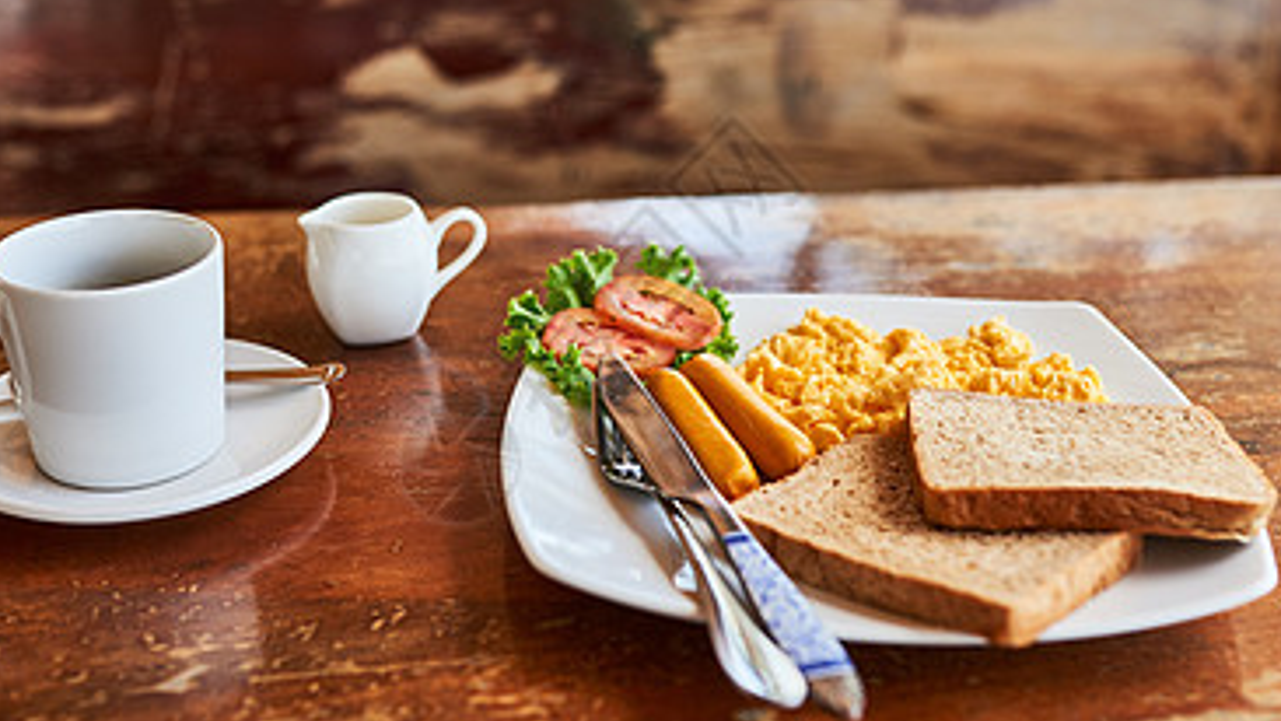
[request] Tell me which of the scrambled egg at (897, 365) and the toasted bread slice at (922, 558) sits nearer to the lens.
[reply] the toasted bread slice
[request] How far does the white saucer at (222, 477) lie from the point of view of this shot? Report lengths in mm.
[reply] around 683mm
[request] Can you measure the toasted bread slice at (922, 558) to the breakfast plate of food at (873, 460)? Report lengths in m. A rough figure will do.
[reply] around 0.08m
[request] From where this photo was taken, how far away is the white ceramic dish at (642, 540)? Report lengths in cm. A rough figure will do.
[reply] around 64cm
